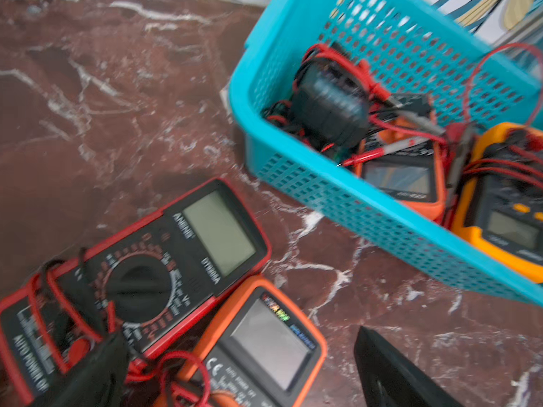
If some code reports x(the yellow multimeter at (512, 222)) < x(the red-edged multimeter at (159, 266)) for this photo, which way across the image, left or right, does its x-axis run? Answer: Left.
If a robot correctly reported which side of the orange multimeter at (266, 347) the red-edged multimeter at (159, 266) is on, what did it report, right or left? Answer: Left.
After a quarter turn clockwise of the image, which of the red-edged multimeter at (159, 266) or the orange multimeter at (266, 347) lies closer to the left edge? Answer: The orange multimeter.
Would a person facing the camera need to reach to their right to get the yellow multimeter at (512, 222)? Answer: No.
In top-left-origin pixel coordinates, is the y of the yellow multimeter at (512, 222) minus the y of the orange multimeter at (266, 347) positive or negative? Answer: Negative.
